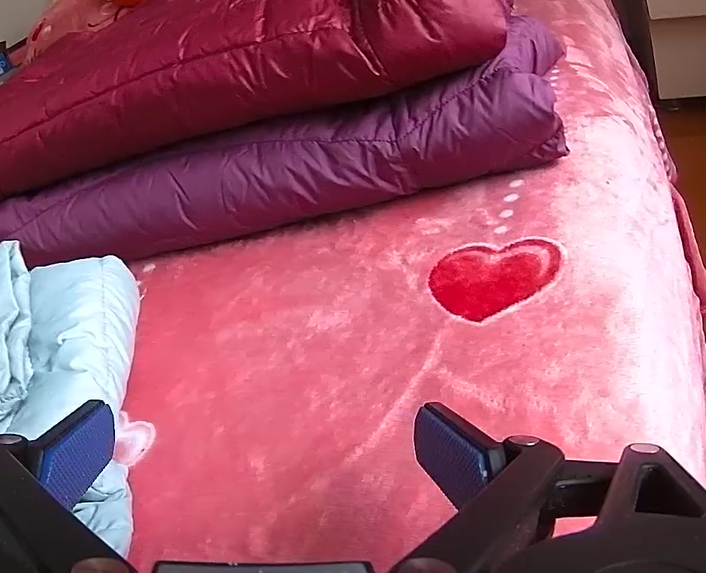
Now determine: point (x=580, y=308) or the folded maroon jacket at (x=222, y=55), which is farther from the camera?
The folded maroon jacket at (x=222, y=55).
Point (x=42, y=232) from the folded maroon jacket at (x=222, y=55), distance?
~0.204 m.
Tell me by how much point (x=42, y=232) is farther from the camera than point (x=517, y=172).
~0.053 m.
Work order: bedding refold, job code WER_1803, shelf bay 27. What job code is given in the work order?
WER_1803
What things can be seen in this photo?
There are folded quilted items in dark red, purple and pale blue, a pink cover with a heart on it, and the black and blue jaws of a gripper.
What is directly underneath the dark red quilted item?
A purple quilted item is directly under the dark red one.
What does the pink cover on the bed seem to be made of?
It seems to be made of a soft, plush fabric.
